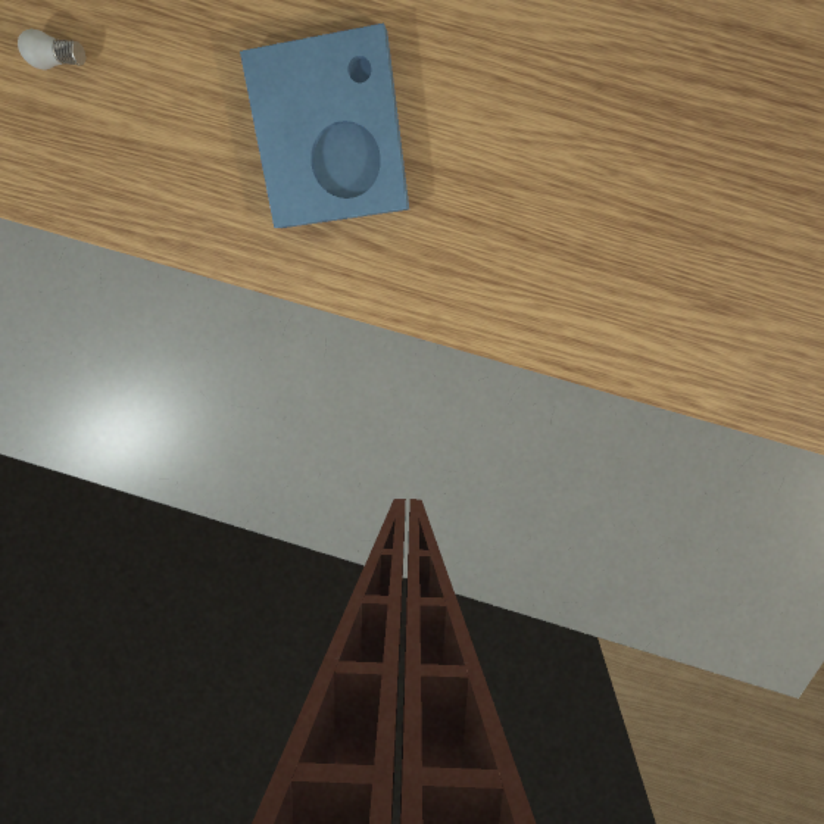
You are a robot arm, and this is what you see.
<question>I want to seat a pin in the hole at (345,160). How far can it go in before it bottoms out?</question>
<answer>0.2 in.</answer>
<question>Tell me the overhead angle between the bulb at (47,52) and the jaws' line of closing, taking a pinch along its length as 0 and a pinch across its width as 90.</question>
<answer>4 degrees.</answer>
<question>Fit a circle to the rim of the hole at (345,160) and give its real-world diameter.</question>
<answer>1.6 in.</answer>
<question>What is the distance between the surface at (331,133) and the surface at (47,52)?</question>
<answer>6.5 in.</answer>
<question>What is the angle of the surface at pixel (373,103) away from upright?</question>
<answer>90 degrees.</answer>
